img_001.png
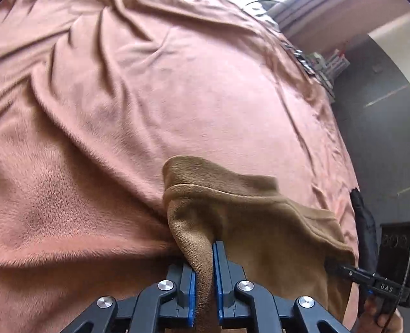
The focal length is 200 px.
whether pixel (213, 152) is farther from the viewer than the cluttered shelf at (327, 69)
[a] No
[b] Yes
[a] No
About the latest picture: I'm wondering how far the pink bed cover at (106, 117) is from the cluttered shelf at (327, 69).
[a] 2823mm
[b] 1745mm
[b] 1745mm
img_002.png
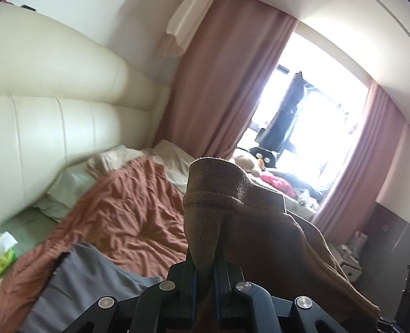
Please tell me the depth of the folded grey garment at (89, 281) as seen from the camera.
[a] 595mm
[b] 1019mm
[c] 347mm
[c] 347mm
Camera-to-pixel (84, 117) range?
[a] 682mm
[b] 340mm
[a] 682mm
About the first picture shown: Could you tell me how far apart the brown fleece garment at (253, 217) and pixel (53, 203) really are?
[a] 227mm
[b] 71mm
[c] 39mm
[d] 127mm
[d] 127mm
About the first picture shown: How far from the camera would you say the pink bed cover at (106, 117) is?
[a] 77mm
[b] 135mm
[b] 135mm
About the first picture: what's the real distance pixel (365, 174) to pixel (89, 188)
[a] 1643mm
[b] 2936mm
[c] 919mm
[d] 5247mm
[a] 1643mm
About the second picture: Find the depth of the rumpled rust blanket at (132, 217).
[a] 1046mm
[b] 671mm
[b] 671mm
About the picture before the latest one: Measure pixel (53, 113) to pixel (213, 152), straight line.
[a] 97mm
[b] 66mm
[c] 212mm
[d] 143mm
[d] 143mm
